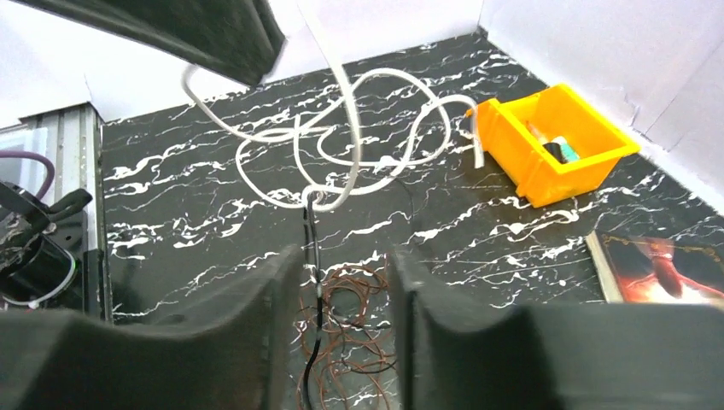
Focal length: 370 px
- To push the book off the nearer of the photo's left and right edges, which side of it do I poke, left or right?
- left
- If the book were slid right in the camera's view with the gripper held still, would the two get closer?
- no
